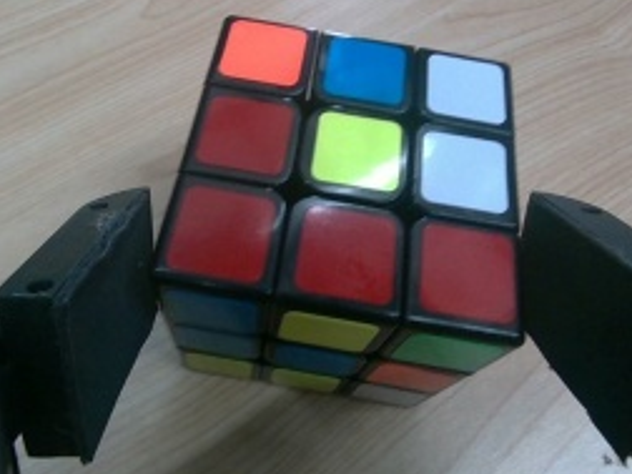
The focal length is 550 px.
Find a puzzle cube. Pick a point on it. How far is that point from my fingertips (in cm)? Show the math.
Where the fingertips would meet: at (332, 245), depth ≈ 11.4 cm
Puzzle cube: at (334, 274), depth ≈ 7.6 cm
Forward = object depth − fingertip depth = 7.6 − 11.4 = -3.8 cm
Right of the fingertips ≈ -0.3 cm
Down from the fingertips ≈ 0.2 cm
Total distance = √(forward² + right² + down²) = √((-3.8)² + (-0.3)² + 0.2²) = 3.8 cm
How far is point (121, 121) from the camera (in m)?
0.16
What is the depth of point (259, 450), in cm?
12.0
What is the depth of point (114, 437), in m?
0.12
